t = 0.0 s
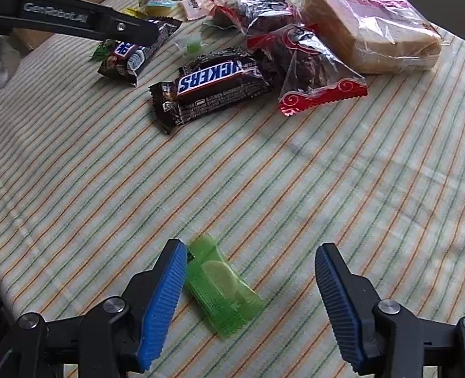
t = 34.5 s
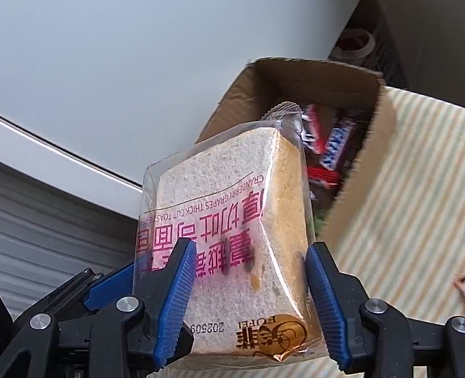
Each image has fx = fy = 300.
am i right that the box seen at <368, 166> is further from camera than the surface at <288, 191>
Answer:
Yes
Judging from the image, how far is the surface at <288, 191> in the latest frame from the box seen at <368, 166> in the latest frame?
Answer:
107 millimetres
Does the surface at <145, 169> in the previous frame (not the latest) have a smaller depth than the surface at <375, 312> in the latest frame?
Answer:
No
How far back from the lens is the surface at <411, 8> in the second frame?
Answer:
480 millimetres
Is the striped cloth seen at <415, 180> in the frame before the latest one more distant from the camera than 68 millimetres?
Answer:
Yes
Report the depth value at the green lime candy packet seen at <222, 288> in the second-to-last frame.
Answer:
144 millimetres
